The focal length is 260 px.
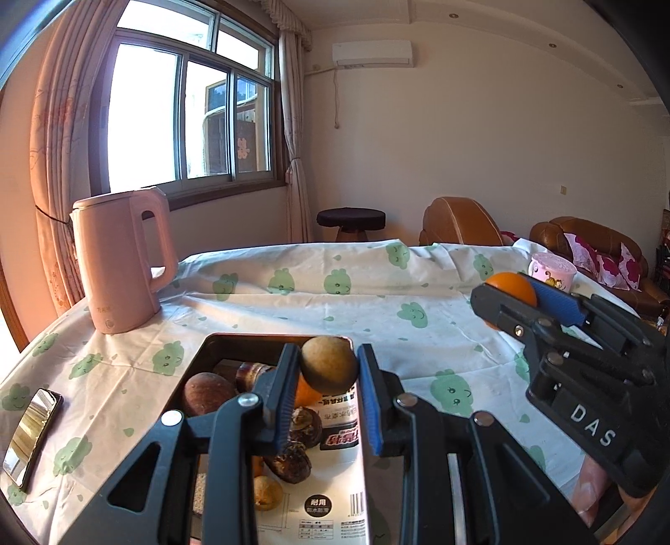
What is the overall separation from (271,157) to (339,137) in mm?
717

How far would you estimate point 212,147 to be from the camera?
1.450 meters

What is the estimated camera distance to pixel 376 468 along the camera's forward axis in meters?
0.157

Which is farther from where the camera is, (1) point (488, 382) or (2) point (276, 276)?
(2) point (276, 276)

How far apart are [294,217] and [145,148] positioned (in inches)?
60.25

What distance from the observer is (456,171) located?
206.1 centimetres

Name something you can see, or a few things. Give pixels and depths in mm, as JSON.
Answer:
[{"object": "tray", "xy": [196, 360], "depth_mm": 211}]

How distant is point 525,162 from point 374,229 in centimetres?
179.4

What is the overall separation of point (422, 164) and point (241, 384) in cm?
250.4

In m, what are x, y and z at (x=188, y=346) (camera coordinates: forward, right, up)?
(0.290, -0.180, -0.077)

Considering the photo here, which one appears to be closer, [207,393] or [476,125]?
[207,393]

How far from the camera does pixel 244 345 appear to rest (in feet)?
0.828

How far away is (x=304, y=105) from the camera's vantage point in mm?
2166

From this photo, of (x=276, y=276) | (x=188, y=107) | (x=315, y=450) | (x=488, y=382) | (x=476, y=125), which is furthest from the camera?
(x=476, y=125)

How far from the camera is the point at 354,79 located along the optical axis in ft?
6.324

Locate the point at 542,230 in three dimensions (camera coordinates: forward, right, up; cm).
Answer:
(177.7, 206.3, 54.5)

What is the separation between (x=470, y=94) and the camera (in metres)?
1.664

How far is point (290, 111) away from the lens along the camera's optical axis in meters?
1.878
